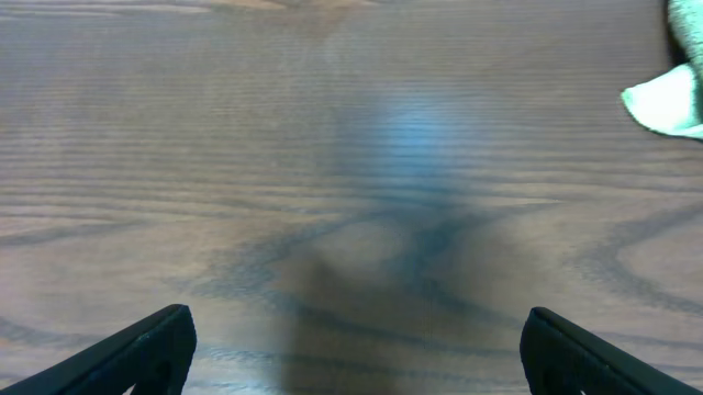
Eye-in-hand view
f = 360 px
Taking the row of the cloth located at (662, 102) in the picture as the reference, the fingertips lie below it.
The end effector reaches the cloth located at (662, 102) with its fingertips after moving 8 in right, 1 in up and 7 in forward.
